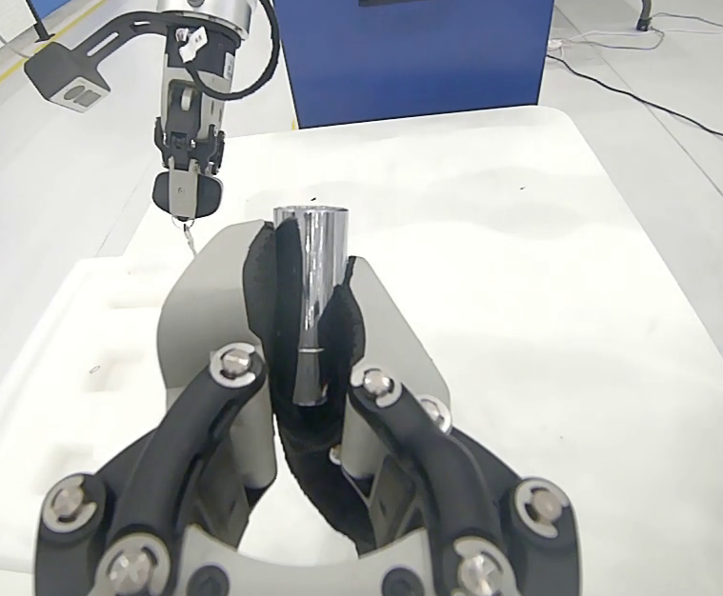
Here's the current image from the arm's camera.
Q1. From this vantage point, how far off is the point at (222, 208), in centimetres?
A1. Approximately 59.5 centimetres.

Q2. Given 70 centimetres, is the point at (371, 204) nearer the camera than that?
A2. Yes.

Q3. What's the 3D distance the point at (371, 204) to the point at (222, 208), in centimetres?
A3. Best guess: 20.2 centimetres.

